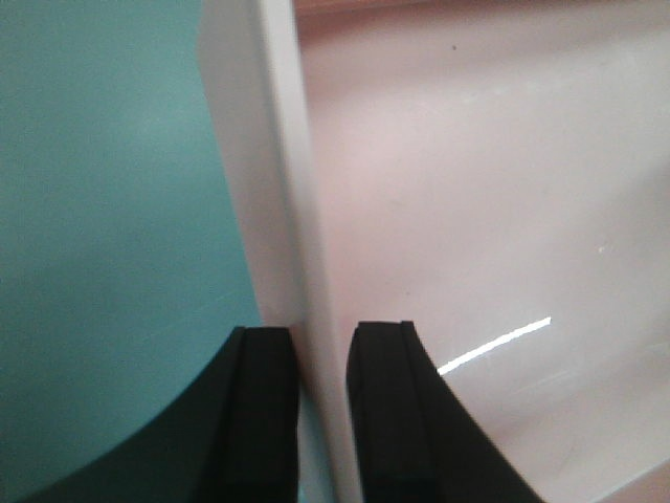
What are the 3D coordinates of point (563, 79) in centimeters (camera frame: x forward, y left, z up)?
(21.3, -9.8, 6.1)

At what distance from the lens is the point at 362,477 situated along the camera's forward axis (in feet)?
0.230

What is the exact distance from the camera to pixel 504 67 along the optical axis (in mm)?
197

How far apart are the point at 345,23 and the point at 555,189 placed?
0.109 meters

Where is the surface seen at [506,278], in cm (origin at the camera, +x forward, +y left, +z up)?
(21.3, -7.5, -2.0)

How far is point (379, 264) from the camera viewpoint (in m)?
0.194

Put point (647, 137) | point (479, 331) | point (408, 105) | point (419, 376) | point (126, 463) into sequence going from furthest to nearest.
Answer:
1. point (647, 137)
2. point (479, 331)
3. point (408, 105)
4. point (419, 376)
5. point (126, 463)

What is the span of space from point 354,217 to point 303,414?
3.63 inches

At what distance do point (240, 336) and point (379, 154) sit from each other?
10.1 centimetres

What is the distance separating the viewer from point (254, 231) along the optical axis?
0.482 feet

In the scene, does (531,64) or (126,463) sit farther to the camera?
(531,64)

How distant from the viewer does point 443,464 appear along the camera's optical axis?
0.218ft

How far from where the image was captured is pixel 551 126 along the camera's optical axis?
0.209 m

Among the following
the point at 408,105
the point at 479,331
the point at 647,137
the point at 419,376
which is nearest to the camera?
the point at 419,376

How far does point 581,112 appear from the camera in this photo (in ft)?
0.715

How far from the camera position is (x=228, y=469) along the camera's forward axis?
0.069m

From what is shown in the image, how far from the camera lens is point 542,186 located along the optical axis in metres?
0.211

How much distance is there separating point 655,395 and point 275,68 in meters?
0.260

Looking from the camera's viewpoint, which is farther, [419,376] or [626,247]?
[626,247]

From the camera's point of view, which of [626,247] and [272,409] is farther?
[626,247]

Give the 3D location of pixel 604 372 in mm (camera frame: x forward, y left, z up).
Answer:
(241, -130, -67)

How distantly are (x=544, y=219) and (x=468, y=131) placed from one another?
0.180 feet

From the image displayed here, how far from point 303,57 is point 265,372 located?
12.1 centimetres
